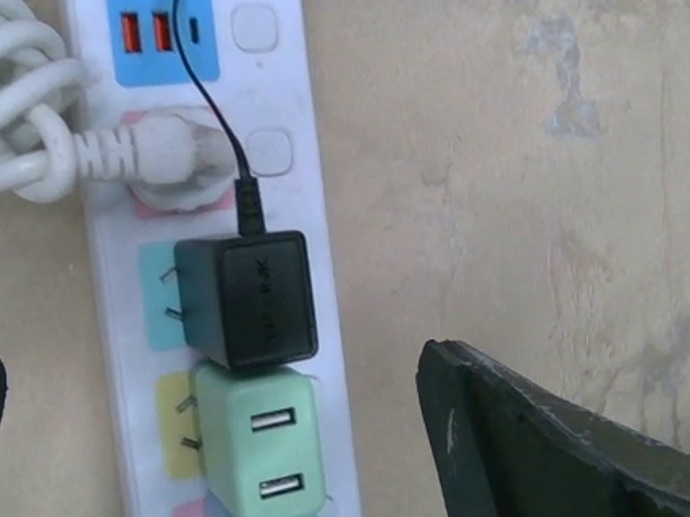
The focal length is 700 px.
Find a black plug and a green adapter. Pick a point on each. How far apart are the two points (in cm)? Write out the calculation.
Black plug: pixel (246, 272), depth ≈ 18.5 cm
Green adapter: pixel (256, 409), depth ≈ 18.4 cm
Offset in the image plane ≈ 3.7 cm
Depth offset = 18.5 − 18.4 = 0.1 cm
Total distance = √(offset in the image plane² + depth offset²) = √(3.7² + 0.1²) = 3.7 cm
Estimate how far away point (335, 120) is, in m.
0.272
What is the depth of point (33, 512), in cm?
23.6
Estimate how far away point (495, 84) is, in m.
0.295
